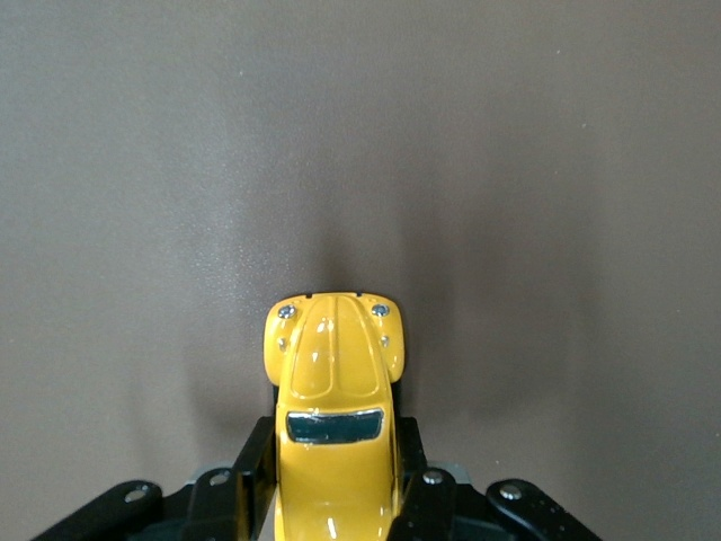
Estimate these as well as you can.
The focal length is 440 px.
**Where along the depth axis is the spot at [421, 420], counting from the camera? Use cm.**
Close to 16.5 centimetres.

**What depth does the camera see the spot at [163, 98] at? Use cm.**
Depth: 15.0 centimetres.

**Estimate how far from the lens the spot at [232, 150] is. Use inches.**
6.0 inches.

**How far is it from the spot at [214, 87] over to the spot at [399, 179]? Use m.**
~0.072 metres

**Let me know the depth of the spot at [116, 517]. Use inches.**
I'd say 3.9 inches.

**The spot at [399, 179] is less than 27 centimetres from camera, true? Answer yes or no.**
yes

